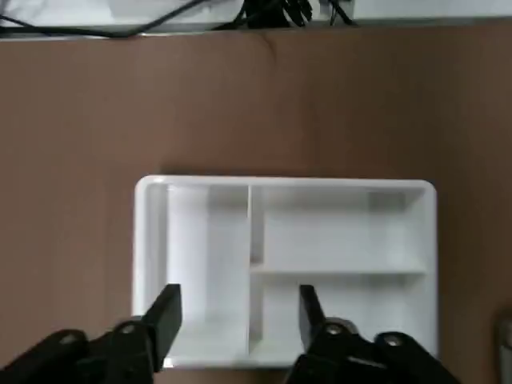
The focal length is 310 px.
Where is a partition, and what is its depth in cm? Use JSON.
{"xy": [288, 267], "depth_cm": 27.2}
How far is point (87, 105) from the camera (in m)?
0.273
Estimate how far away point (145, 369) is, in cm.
7.9
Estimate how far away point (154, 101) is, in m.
0.274
